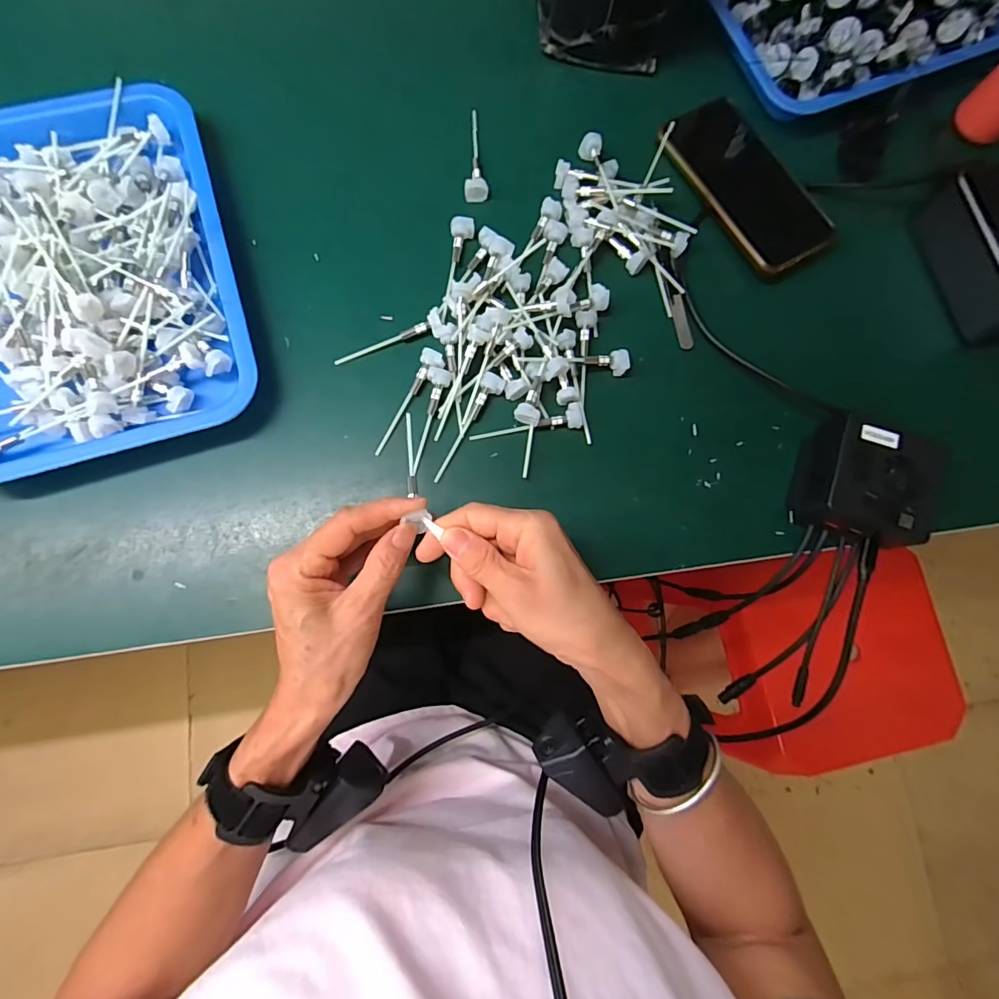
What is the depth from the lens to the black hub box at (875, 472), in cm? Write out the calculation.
Edge pixels: (795, 462), (939, 500)
Physical size across the view ≈ 10.8 cm
Size in the image = √((939 - 795)² + (500 - 462)²) = 149 px
Focal length ≈ 480 px
Distance = focal length · physical size / size in the image = 480 · 10.8 / 149 = 34.8 cm
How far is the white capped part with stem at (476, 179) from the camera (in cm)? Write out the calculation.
Edge pixels: (476, 110), (476, 204)
Physical size across the view ≈ 7.8 cm
Size in the image = 204 - 110 = 94 px
Distance = focal length · physical size / size in the image = 480 · 7.8 / 94 = 39.8 cm
